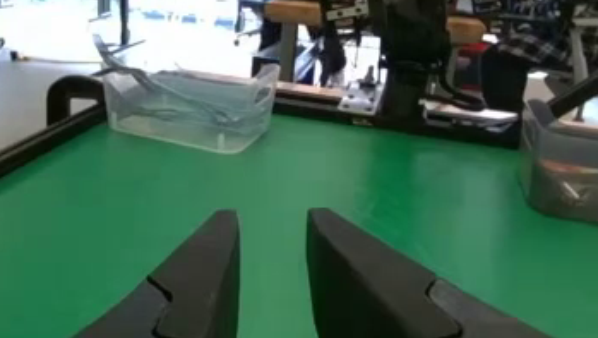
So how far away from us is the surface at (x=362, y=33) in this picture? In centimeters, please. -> 63.6 cm
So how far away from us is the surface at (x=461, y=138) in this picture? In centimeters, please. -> 75.3 cm
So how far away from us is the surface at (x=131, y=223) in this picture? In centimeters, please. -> 46.3 cm
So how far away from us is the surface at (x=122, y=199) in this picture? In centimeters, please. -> 50.0 cm
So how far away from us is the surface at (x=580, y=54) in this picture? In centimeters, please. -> 261.6 cm
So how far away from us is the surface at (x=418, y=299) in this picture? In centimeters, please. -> 7.2 cm
